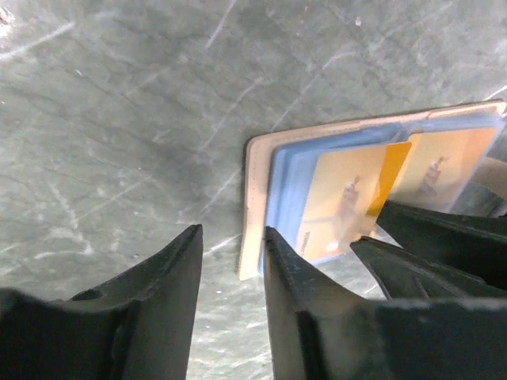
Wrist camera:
The distance from the fingertips to the gold card at (446, 153) is 5.5 inches.
